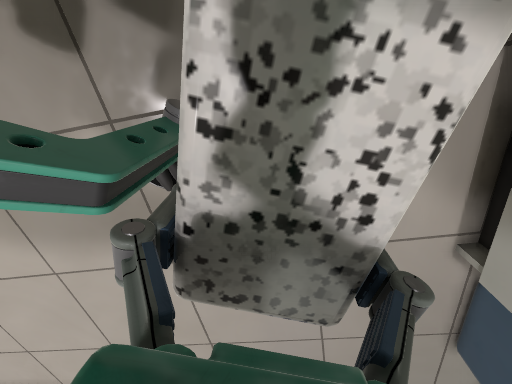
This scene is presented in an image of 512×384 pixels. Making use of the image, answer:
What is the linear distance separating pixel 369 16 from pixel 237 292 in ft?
0.339

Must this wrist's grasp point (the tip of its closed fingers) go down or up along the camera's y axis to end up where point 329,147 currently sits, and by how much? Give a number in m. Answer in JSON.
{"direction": "up", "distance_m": 0.030}

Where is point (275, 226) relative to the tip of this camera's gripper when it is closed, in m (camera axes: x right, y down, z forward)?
(-0.001, -0.004, -0.045)

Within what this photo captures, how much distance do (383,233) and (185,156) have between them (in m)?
0.074

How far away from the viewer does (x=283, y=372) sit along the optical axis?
0.137 ft

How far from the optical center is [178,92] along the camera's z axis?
0.361 metres

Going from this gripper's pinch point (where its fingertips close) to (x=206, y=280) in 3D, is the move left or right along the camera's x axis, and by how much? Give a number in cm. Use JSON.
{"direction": "left", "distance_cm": 2.9}

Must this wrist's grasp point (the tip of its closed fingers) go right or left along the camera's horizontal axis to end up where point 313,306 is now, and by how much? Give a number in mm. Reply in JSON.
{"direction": "right", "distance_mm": 18}

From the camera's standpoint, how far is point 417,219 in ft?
1.434

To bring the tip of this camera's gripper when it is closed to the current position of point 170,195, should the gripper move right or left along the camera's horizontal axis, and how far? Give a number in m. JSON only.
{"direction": "left", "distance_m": 0.050}

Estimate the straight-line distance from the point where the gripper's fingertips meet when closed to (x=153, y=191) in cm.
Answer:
38.7

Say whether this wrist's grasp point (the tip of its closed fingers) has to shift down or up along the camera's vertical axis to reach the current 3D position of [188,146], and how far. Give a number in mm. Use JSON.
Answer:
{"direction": "up", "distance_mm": 31}

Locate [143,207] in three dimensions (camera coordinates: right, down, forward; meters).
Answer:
(-0.237, 0.033, 0.465)

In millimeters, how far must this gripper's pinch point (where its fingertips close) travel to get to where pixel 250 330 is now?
629

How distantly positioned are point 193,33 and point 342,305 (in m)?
0.113

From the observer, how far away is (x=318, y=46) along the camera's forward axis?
0.056 metres

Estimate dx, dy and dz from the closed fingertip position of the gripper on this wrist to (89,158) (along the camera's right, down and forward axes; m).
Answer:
(-0.128, -0.041, 0.033)

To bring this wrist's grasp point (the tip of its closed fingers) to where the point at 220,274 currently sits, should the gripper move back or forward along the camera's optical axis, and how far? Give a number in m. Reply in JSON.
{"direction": "back", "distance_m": 0.033}

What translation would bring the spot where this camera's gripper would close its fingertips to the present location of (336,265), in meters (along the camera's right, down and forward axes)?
(0.024, 0.012, -0.039)

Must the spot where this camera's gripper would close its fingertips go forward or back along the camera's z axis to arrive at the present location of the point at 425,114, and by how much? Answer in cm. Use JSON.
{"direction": "back", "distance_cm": 6.4}
